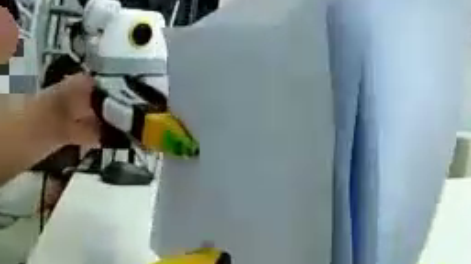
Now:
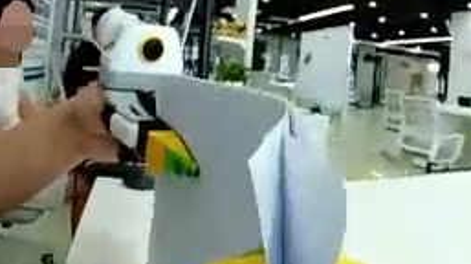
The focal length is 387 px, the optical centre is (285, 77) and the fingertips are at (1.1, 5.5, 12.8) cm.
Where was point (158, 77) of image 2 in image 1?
[147, 61]
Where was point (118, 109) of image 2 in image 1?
[110, 93]
